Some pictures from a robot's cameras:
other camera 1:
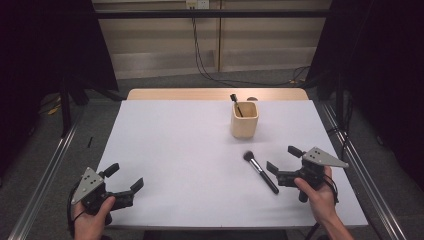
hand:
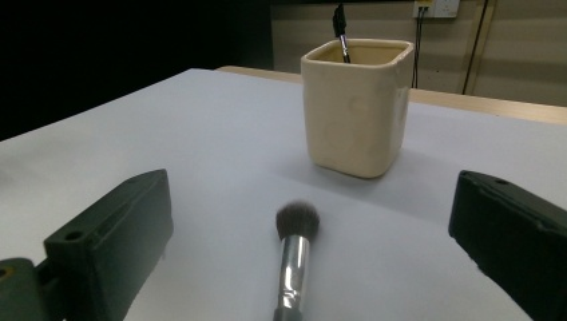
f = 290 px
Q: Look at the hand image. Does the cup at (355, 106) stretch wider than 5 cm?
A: yes
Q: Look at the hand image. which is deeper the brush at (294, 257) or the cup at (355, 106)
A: the cup
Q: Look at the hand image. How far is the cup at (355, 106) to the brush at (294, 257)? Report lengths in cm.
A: 12.5 cm
